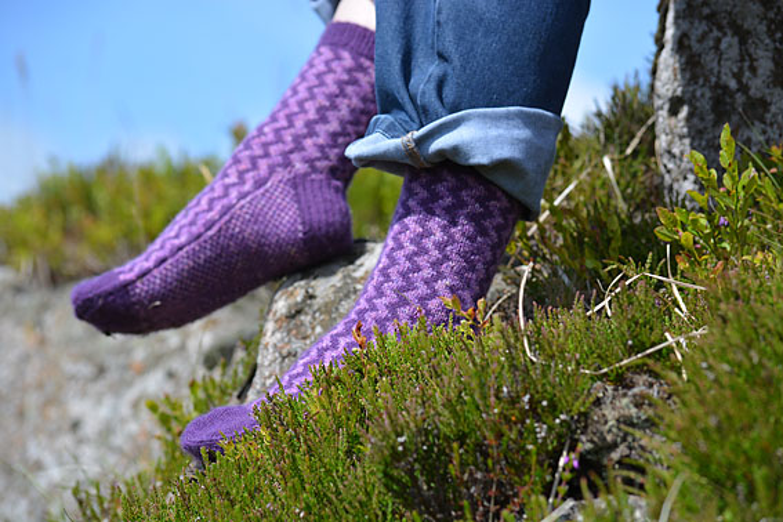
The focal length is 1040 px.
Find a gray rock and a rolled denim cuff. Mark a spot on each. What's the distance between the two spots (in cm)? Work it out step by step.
Gray rock: pixel (310, 311), depth ~ 102.6 cm
Rolled denim cuff: pixel (470, 145), depth ~ 77.9 cm
Difference in the image plane ~ 19.4 cm
Depth difference = 102.6 - 77.9 = 24.7 cm
Straight-line distance = sqrt(difference in the image plane**2 + depth difference**2) = sqrt(19.4**2 + 24.7**2) = 31.4 cm
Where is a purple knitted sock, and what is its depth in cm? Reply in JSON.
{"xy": [403, 276], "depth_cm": 82.4}
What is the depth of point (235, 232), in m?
1.003
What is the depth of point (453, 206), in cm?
81.6
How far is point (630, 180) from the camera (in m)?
1.044
